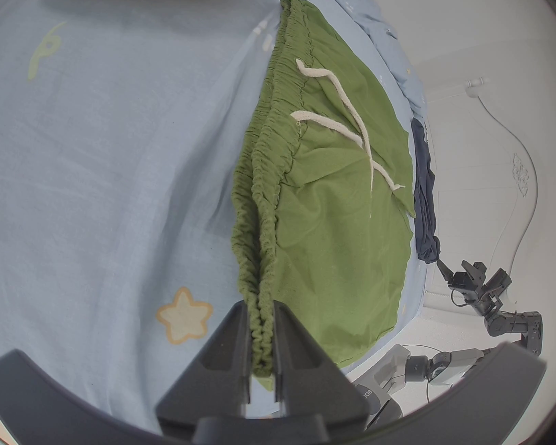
> Looking at this photo, is pixel (228,92) or pixel (142,232) farther from where the picture was taken?
pixel (228,92)
> Looking at this photo, is pixel (229,343) or pixel (260,226) farther from where the picture was taken?
pixel (260,226)
> Looking at this photo, is pixel (180,136) or pixel (342,339) farther from where the picture was taken?
pixel (342,339)
> camera to pixel (243,114) distance pls
(Unit: cm) No need to be exact. Say it as you would aloud.
eleven centimetres
> Estimate, in the real 3D scene, the distance from pixel (342,339) to pixel (142,232). (Unit: cm) No need to be exact. Say it as you would aloud.
twenty-four centimetres
> Straight-line distance, pixel (229,343) to pixel (260,226) (cm)? No need to be exact. Say it as you would aloud.
six centimetres
